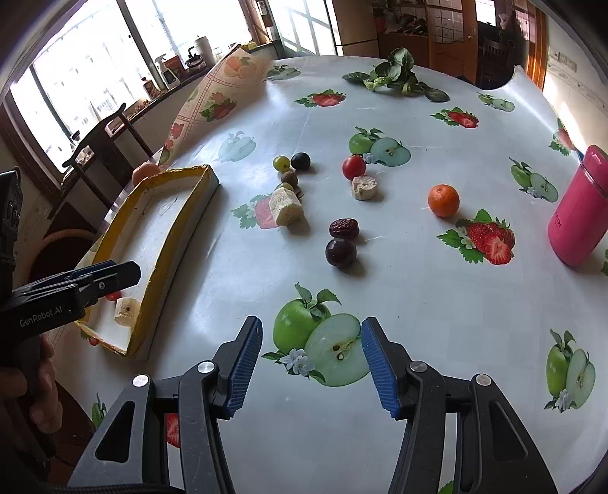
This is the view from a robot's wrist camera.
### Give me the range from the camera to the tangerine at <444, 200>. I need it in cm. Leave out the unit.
20.3

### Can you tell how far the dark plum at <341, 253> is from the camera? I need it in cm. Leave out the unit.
20.7

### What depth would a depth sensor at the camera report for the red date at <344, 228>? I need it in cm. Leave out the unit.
22.6

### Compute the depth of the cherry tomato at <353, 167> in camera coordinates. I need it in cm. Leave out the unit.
26.7

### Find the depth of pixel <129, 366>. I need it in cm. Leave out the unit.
20.9

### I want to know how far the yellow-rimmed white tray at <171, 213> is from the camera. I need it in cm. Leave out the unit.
33.7

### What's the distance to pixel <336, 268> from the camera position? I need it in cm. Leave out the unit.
22.0

